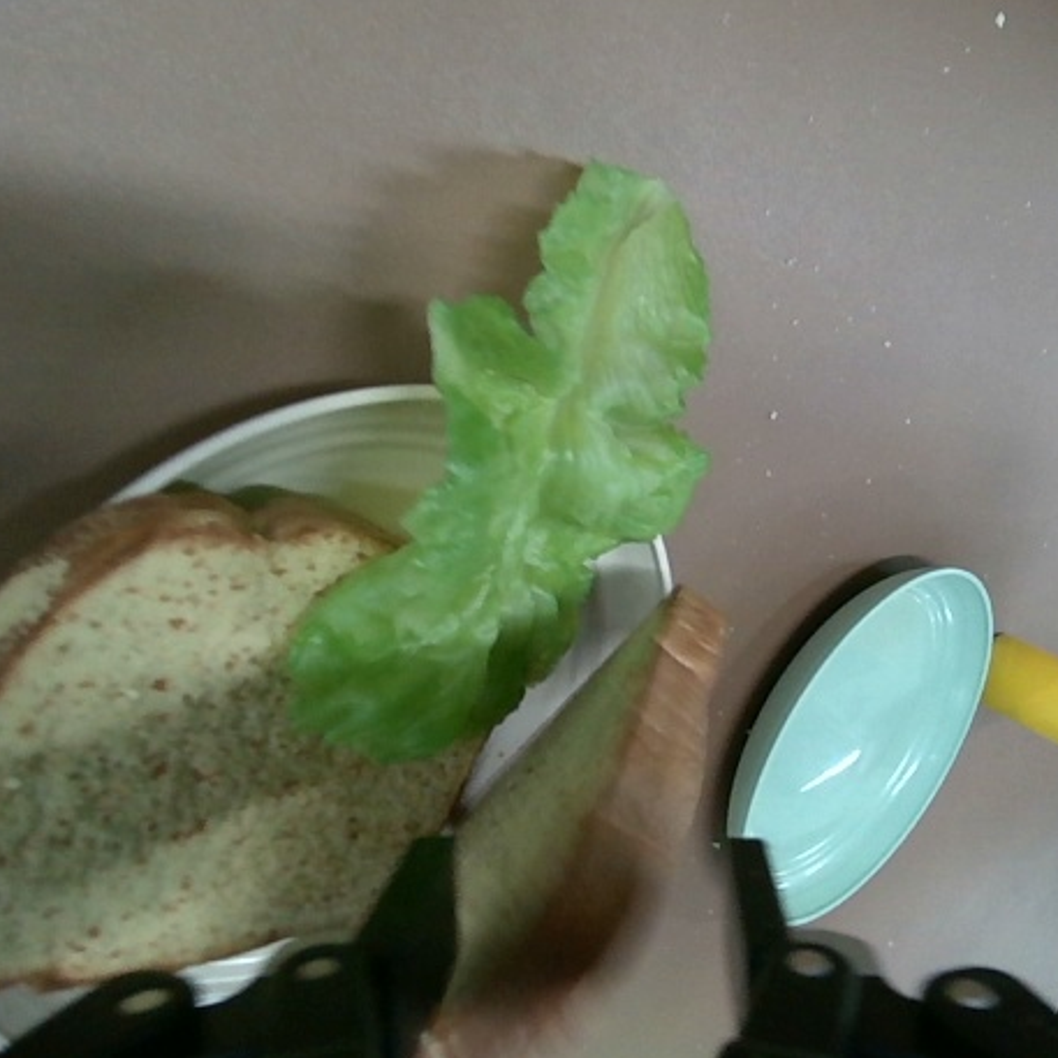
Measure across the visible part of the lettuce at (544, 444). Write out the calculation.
Real size ~ 16.4 cm
Opposite edges: (415, 755), (655, 178)
Size in the image = sqrt((655 - 415)**2 + (755 - 178)**2) = 625 px
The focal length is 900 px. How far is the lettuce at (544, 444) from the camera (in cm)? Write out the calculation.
Depth = focal length * real size / size in the image = 900 * 16.4 / 625 = 23.6 cm
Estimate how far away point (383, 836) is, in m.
0.254
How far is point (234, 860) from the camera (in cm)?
21.4
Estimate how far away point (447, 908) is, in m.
0.149
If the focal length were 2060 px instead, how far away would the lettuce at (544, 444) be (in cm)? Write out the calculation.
Depth = focal length * real size / size in the image = 2060 * 16.4 / 625 = 54.1 cm
